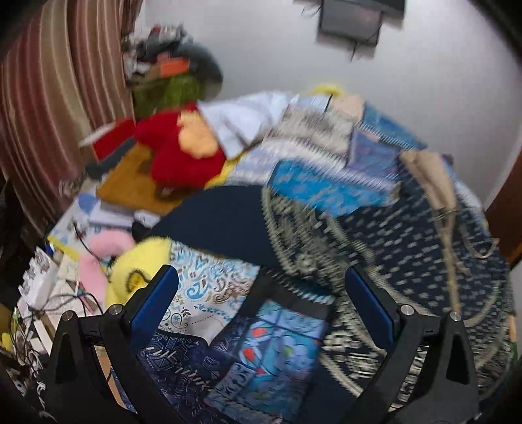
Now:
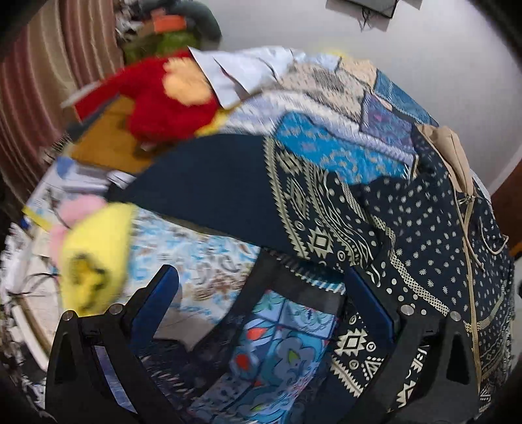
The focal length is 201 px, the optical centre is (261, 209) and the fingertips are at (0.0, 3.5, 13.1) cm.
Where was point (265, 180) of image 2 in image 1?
[261, 219]
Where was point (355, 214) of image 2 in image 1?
[337, 241]
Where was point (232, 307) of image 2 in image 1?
[240, 308]
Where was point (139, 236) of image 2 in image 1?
[176, 261]
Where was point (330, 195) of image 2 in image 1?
[316, 228]
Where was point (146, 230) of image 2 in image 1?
[181, 257]
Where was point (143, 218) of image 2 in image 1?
[176, 248]
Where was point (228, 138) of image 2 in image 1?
[233, 189]
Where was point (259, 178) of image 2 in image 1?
[256, 218]
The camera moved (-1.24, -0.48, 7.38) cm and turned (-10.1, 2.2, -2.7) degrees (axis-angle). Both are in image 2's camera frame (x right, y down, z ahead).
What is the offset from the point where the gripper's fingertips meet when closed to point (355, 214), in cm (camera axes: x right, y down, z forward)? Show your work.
Match in image 1: (337, 241)
Lens distortion: too large to triangulate
Estimated depth ≈ 25.8 cm
Right of the camera ≈ 13.1 cm
Down from the camera ≈ 0.7 cm
From the fingertips = (right, down, depth) - fingertips = (13.1, 0.7, 25.8) - (0.0, 3.5, 13.1) = (13.1, -2.8, 12.7) cm
Would the fingertips close on that exact spot? no
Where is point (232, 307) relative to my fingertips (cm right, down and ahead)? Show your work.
Match in image 1: (240, 308)
Lens distortion: too large to triangulate
Estimated depth ≈ 13.8 cm
Right of the camera ≈ -2.2 cm
Down from the camera ≈ 7.4 cm
From the fingertips = (right, down, depth) - fingertips = (-2.2, 7.4, 13.8) - (0.0, 3.5, 13.1) = (-2.2, 3.9, 0.7) cm
Would the fingertips close on that exact spot? no
